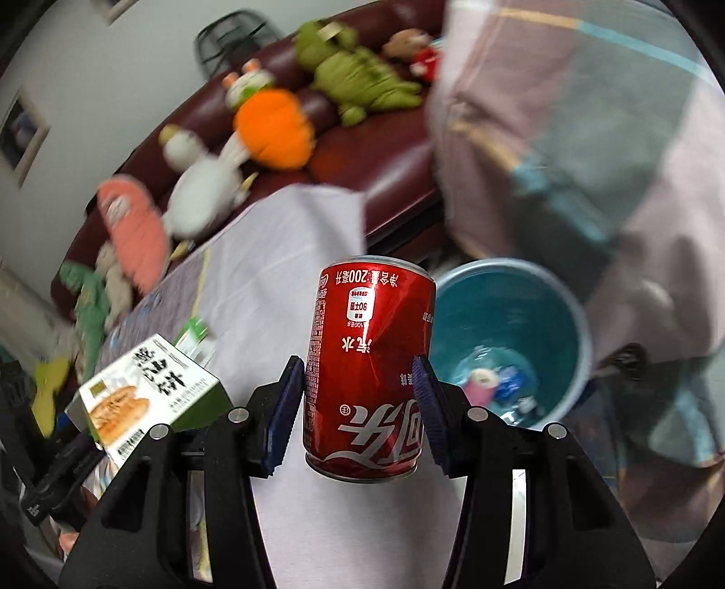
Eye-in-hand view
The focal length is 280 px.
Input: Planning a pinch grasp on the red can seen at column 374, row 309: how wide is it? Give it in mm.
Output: ~43 mm
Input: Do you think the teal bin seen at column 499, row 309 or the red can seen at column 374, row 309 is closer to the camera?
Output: The red can
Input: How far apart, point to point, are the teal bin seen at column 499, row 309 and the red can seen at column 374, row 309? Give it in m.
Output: ~0.360 m
